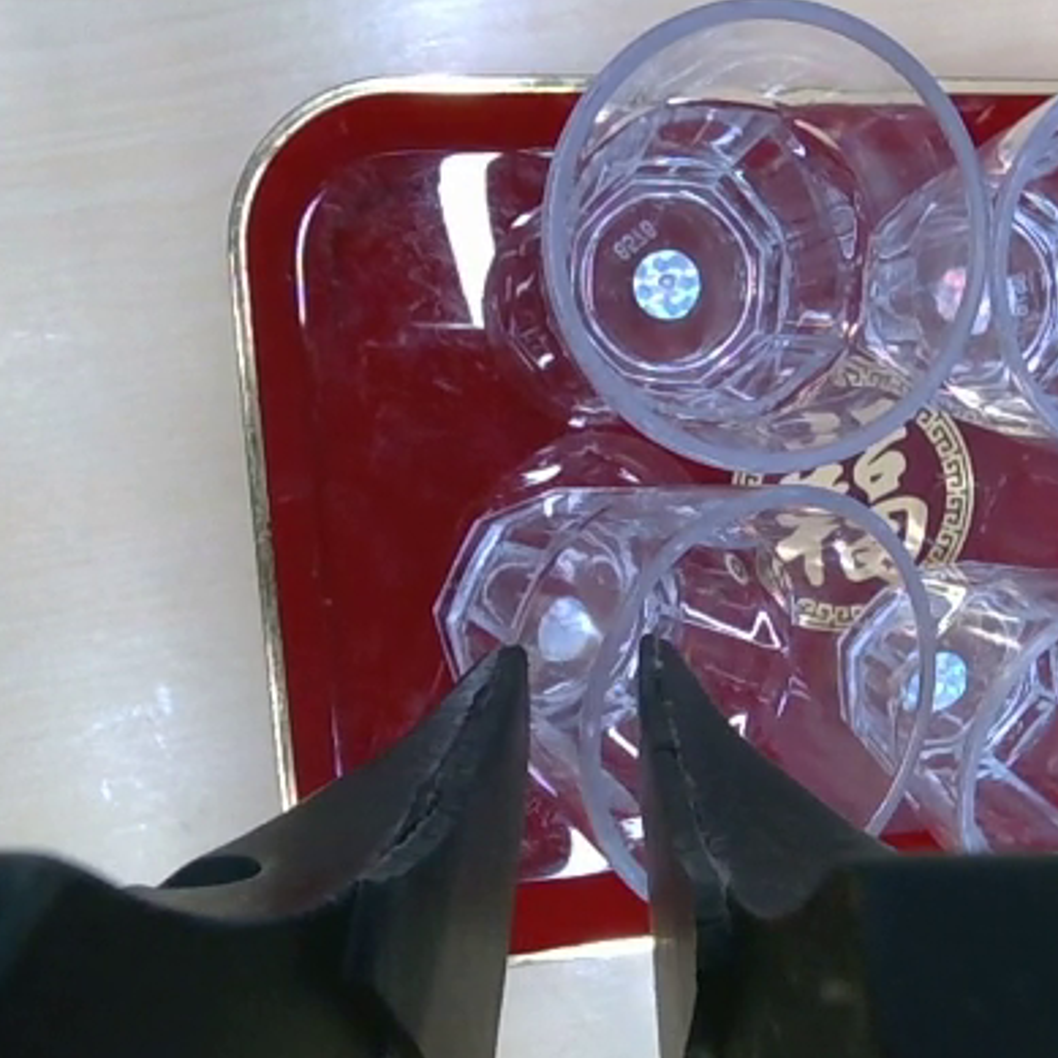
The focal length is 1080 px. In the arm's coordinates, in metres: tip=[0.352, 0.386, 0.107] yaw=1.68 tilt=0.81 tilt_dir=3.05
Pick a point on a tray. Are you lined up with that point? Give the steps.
Tray: pixel (406, 382)
Spot straight below the gripper: (525, 596)
Error right in the image ≈ -0.022 m
Error up in the image ≈ 0.043 m
Image right, in the arm's axes = (cos(yaw), sin(yaw)) = (cos(1.68), sin(1.68)) = (-0.109, 0.994)
Image up, in the arm's axes = (-sin(yaw), cos(yaw)) = (-0.994, -0.109)
Move = error right · image right + error up · image up = -0.022 · (-0.109, 0.994) + 0.043 · (-0.994, -0.109) = (-0.040, -0.027) m
Goal = tip + move = (0.352, 0.386) + (-0.040, -0.027) = (0.312, 0.359) m
Distance to move = √((-0.040)² + (-0.027)²) = 0.048 m
Lined up (within 0.02 m)? 0.048 ≥ 0.02, so no
